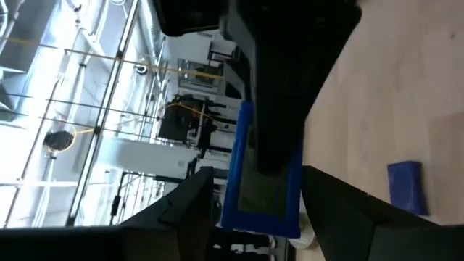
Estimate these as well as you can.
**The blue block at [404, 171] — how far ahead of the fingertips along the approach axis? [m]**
0.147 m

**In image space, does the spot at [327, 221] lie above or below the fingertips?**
below

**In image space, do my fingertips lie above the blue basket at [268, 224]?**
yes

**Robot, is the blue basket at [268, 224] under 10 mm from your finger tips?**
no

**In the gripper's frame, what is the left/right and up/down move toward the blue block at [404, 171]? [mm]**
191 mm right; 81 mm down

